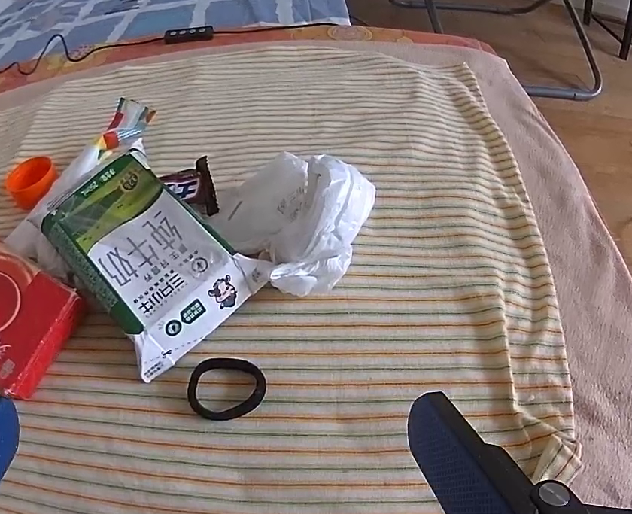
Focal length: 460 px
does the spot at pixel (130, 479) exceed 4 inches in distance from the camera yes
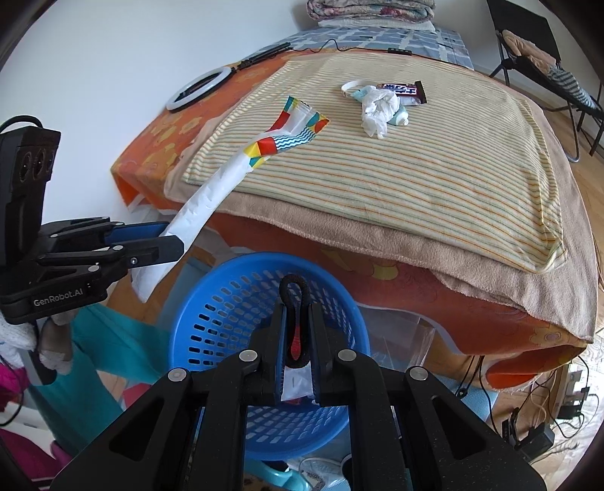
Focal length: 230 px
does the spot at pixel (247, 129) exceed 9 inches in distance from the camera yes
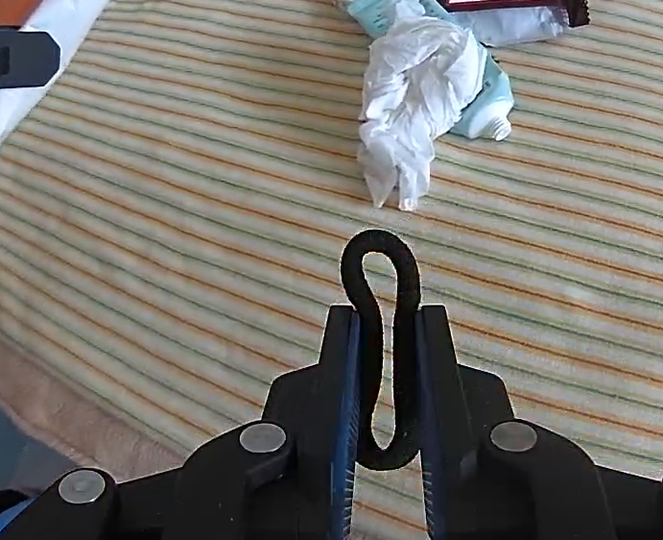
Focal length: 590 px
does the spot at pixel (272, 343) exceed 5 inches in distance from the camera yes
